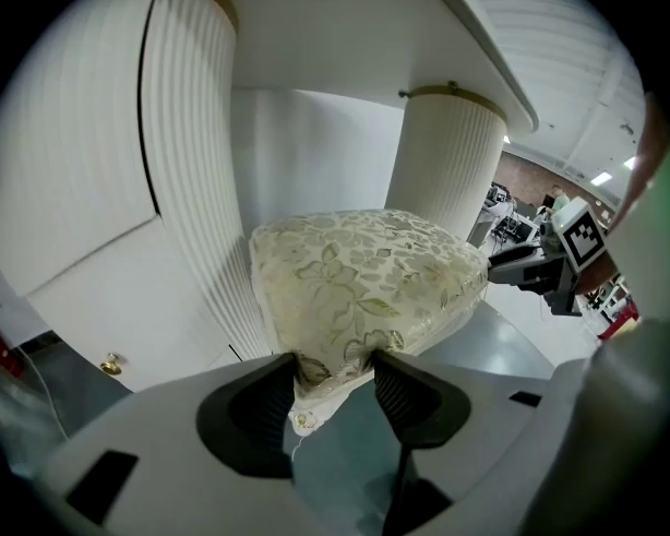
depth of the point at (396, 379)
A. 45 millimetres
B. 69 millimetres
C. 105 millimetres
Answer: B
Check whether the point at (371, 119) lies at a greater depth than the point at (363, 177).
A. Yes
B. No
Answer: B
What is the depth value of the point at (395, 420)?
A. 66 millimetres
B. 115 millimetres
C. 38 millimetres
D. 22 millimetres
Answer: A
